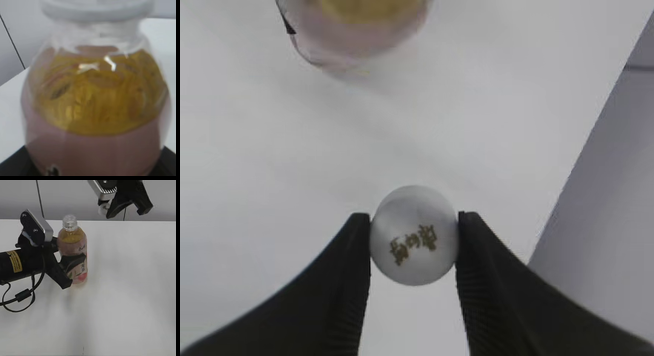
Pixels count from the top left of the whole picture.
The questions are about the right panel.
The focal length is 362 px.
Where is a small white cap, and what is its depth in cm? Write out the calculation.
Position in the image: (414, 248)
Endpoints: (370, 235), (458, 235)
Span in the image = 458 - 370 = 88 px
Physical span: about 2.5 cm
Depth = focal length * physical span / span in the image = 362 * 2.5 / 88 = 10.3 cm
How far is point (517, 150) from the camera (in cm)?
42.2
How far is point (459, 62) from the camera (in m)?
0.370
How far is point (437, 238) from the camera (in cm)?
9.9
